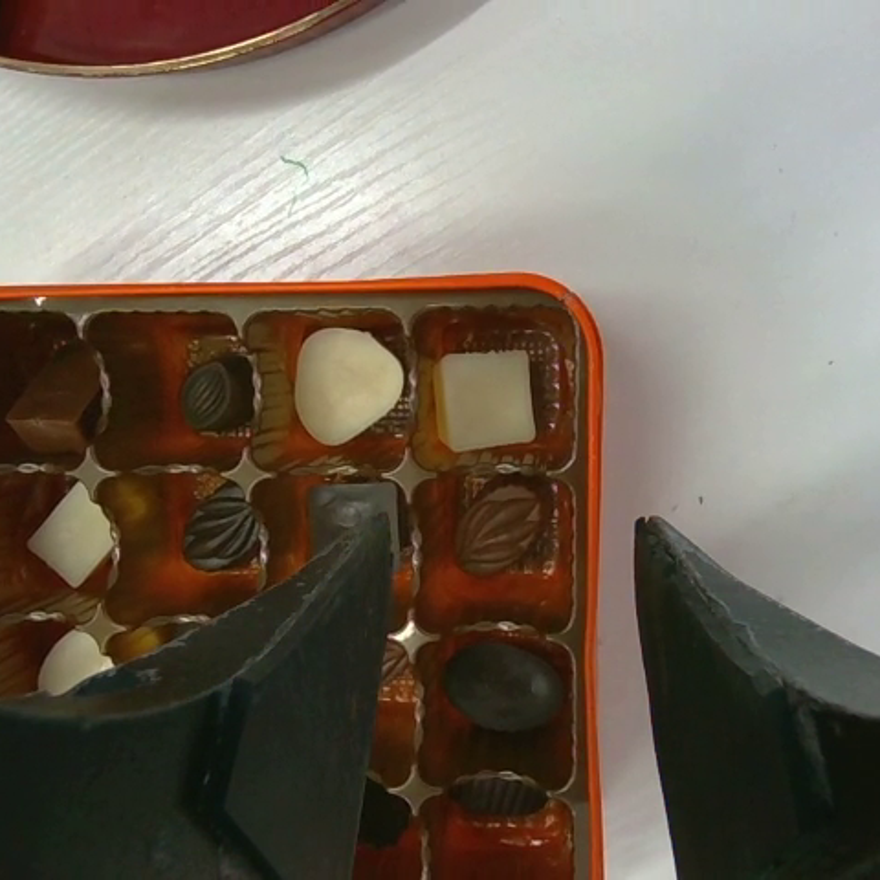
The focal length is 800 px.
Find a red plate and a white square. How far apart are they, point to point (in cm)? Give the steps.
Red plate: at (83, 37), depth: about 23.9 cm
White square: at (481, 380), depth: about 22.3 cm
Gap across the image: about 16.2 cm
Depth gap = 23.9 - 22.3 = 1.6 cm
Total distance = sqrt(gap across the image^2 + depth gap^2) = sqrt(16.2^2 + 1.6^2) = 16.3 cm
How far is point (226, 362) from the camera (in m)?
0.239
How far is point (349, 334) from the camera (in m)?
0.227
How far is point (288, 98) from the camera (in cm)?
24.3
